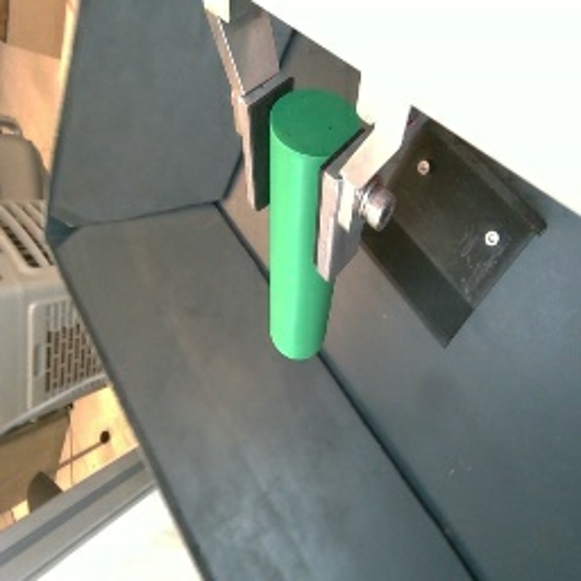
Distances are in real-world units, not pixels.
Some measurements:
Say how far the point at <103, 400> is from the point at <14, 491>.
101.3 cm

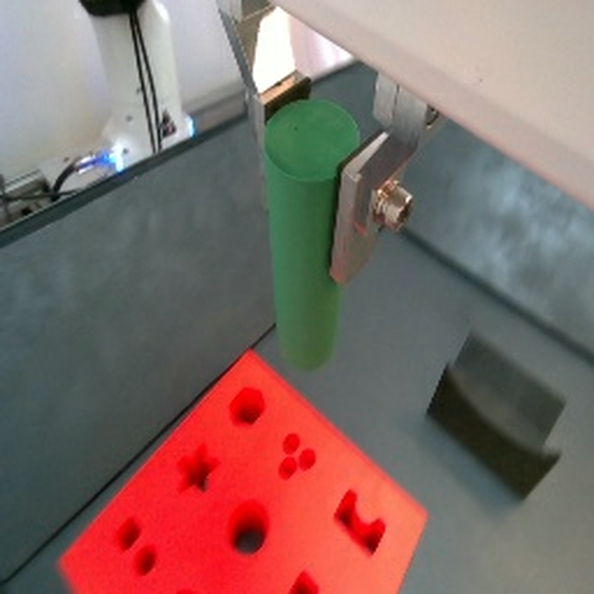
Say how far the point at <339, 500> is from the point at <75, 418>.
27.4 cm

